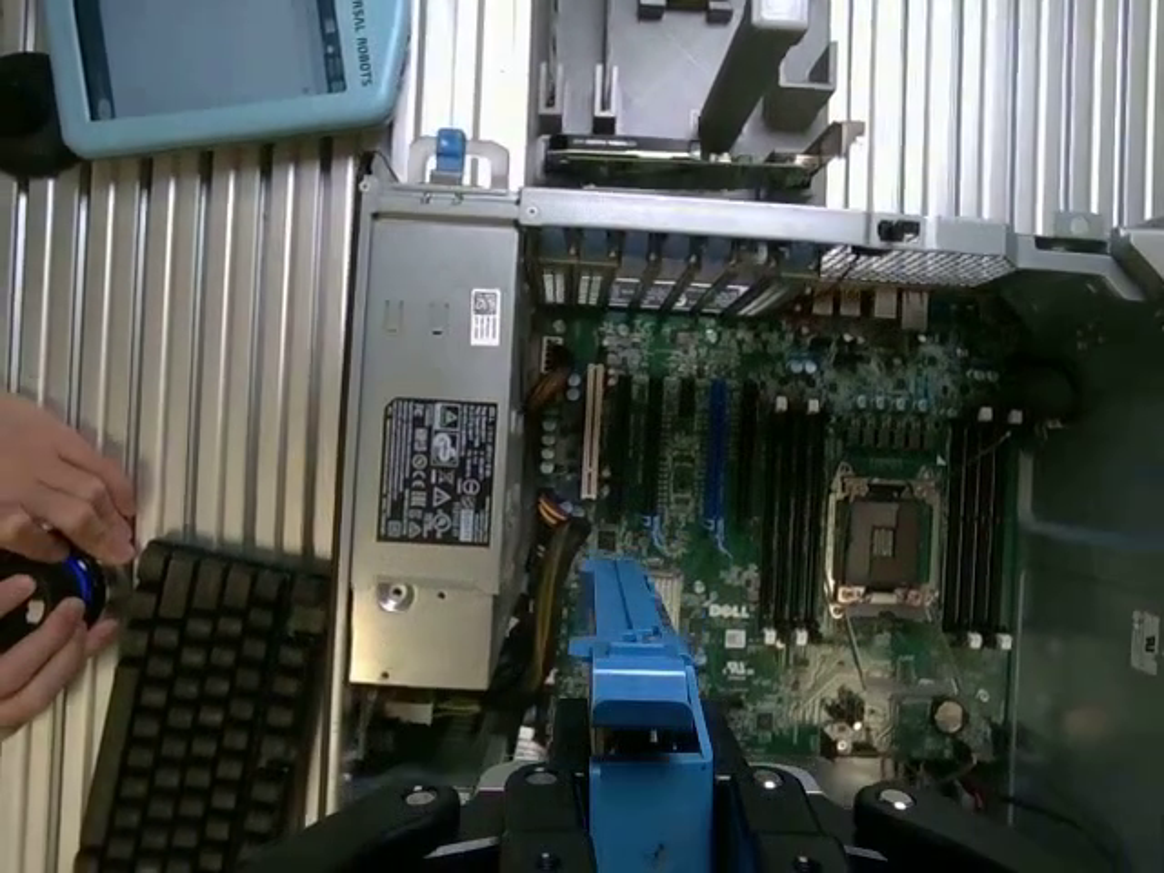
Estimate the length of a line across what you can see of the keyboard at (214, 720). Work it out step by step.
True span ~ 12.3 cm
Edge pixels: (111, 703), (305, 735)
Apparent span = sqrt((305 - 111)**2 + (735 - 703)**2) = 197 px
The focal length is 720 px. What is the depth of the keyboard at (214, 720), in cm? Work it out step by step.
Depth = focal length * true span / apparent span = 720 * 12.3 / 197 = 45.0 cm
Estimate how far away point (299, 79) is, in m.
0.455
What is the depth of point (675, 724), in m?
0.110
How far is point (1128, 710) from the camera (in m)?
0.383
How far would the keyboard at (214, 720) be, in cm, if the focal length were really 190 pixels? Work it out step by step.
Depth = focal length * true span / apparent span = 190 * 12.3 / 197 = 11.9 cm
